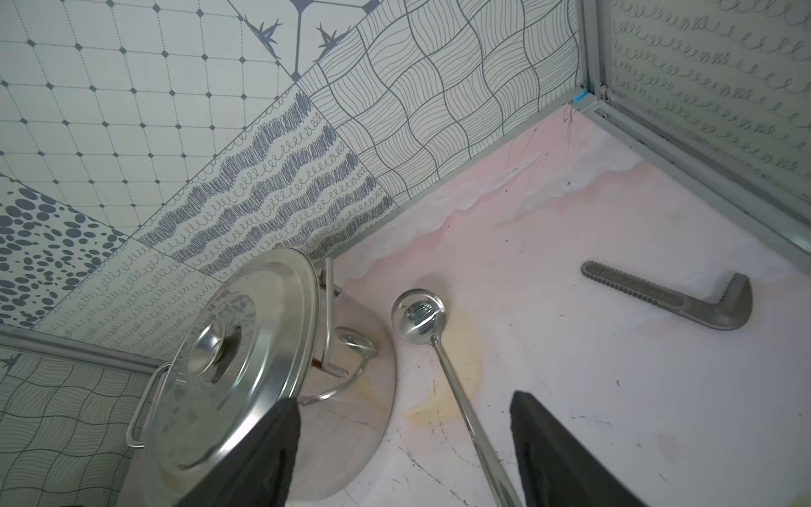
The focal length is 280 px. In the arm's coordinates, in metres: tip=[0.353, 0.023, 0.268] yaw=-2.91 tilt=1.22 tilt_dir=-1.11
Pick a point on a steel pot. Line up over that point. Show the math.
Steel pot: pixel (280, 339)
Spot straight below the gripper: (547, 468)
Gap right in the image ≈ -0.186 m
Gap up in the image ≈ 0.089 m
Image right, in the arm's axes = (cos(yaw), sin(yaw)) = (cos(-2.91), sin(-2.91)) = (-0.973, -0.230)
Image up, in the arm's axes = (-sin(yaw), cos(yaw)) = (0.230, -0.973)
Move = gap right × image right + gap up × image up = -0.186 × (-0.973, -0.230) + 0.089 × (0.230, -0.973) = (0.201, -0.044) m
New position = tip + move = (0.353, 0.023) + (0.201, -0.044) = (0.554, -0.021) m
Length of the move = √(0.201² + (-0.044)²) = 0.206 m
Lined up to begin with (within 0.02 m)? 0.206 ≥ 0.02, so no
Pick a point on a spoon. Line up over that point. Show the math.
Spoon: pixel (418, 310)
Spot straight below the gripper: (547, 468)
Gap right in the image ≈ -0.103 m
Gap up in the image ≈ 0.154 m
Image right, in the arm's axes = (cos(yaw), sin(yaw)) = (cos(-2.91), sin(-2.91)) = (-0.973, -0.230)
Image up, in the arm's axes = (-sin(yaw), cos(yaw)) = (0.230, -0.973)
Move = gap right × image right + gap up × image up = -0.103 × (-0.973, -0.230) + 0.154 × (0.230, -0.973) = (0.136, -0.126) m
New position = tip + move = (0.353, 0.023) + (0.136, -0.126) = (0.489, -0.103) m
Length of the move = √(0.136² + (-0.126)²) = 0.185 m
Lined up to begin with (within 0.02 m)? 0.185 ≥ 0.02, so no
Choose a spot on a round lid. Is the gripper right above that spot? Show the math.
Round lid: pixel (240, 365)
Spot straight below the gripper: (547, 468)
Gap right in the image ≈ -0.223 m
Gap up in the image ≈ 0.069 m
Image right, in the arm's axes = (cos(yaw), sin(yaw)) = (cos(-2.91), sin(-2.91)) = (-0.973, -0.230)
Image up, in the arm's axes = (-sin(yaw), cos(yaw)) = (0.230, -0.973)
Move = gap right × image right + gap up × image up = -0.223 × (-0.973, -0.230) + 0.069 × (0.230, -0.973) = (0.233, -0.016) m
New position = tip + move = (0.353, 0.023) + (0.233, -0.016) = (0.586, 0.007) m
Length of the move = √(0.233² + (-0.016)²) = 0.234 m
Lined up (within 0.02 m)? 0.234 ≥ 0.02, so no
